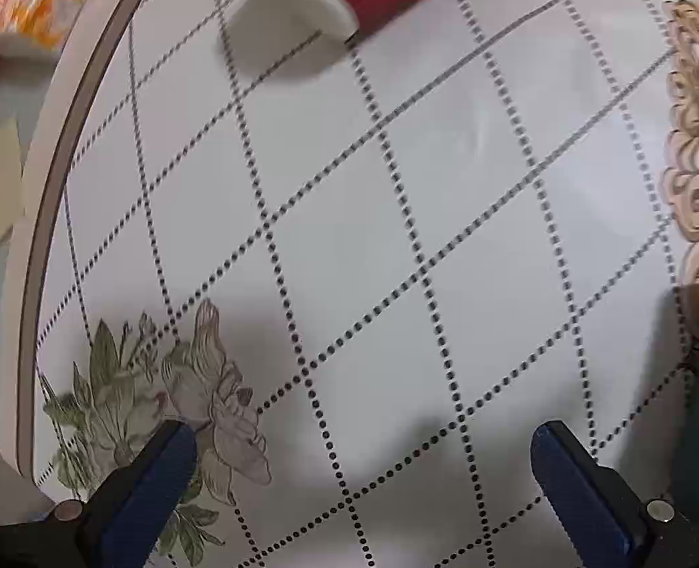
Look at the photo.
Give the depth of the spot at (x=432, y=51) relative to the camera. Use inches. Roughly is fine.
8 inches
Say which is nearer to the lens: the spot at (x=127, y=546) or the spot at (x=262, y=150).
the spot at (x=127, y=546)
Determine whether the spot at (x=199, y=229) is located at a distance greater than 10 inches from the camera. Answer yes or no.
no
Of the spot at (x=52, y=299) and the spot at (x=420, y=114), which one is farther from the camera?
the spot at (x=52, y=299)
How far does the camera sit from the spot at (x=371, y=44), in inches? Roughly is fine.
8 inches
